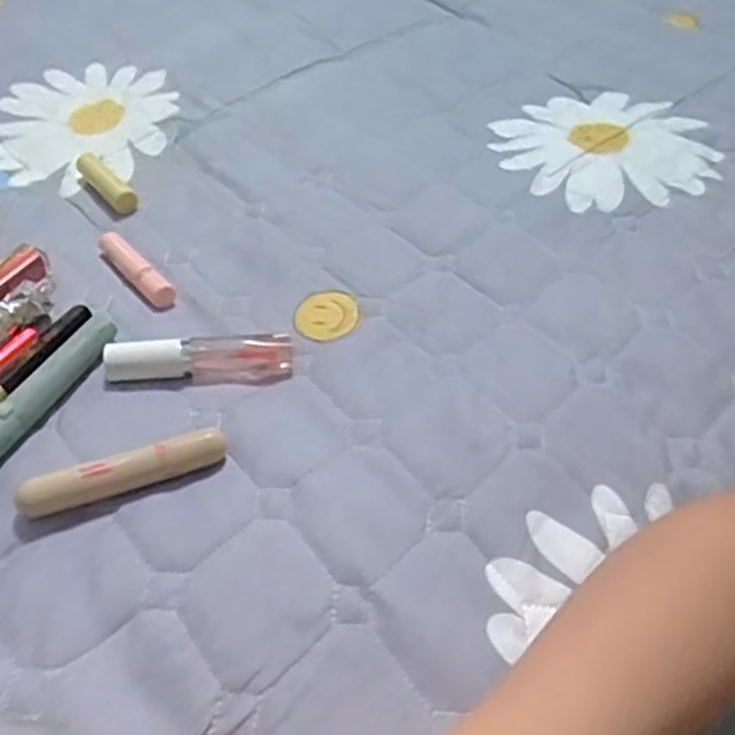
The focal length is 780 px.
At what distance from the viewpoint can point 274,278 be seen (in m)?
0.524

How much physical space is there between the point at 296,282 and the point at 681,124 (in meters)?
0.368

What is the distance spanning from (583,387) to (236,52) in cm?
54.2

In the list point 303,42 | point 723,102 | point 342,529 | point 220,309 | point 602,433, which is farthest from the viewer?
point 303,42

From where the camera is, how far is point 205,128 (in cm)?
66.1

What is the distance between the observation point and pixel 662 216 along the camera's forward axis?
56.4cm

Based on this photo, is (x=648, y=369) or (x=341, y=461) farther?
(x=648, y=369)

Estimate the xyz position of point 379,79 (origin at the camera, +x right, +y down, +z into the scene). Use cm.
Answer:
(1.1, -26.7, 72.2)

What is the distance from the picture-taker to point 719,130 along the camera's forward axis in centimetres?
64.6

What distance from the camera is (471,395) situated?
0.443 metres

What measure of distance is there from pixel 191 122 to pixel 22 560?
420 mm

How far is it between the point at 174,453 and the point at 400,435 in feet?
0.394

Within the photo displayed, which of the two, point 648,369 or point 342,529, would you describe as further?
point 648,369

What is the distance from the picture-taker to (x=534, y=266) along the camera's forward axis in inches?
20.87

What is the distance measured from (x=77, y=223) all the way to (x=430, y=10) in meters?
0.499

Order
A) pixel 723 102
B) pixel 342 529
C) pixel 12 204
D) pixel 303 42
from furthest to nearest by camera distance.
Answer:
pixel 303 42 > pixel 723 102 > pixel 12 204 > pixel 342 529

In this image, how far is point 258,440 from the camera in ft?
1.398

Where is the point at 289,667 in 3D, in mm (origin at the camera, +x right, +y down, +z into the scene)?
(-34, 129, 335)

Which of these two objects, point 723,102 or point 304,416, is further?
point 723,102

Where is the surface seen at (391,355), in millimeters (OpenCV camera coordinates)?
(14, -7, 469)

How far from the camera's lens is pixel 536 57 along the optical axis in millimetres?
740

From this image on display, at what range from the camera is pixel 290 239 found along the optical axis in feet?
1.808

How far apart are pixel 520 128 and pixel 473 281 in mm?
209
